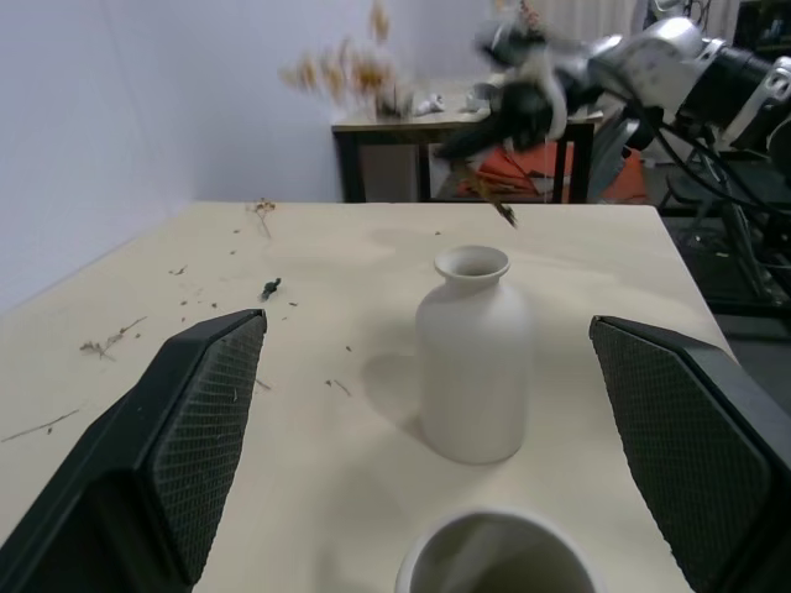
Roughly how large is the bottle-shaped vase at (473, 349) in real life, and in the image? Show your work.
True size ≈ 14.2 cm
Edges: (473, 245), (473, 463)
Apparent size = 463 − 245 = 218 px
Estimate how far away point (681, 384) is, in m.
0.073
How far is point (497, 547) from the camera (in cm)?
17.7
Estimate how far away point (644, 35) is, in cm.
36.5
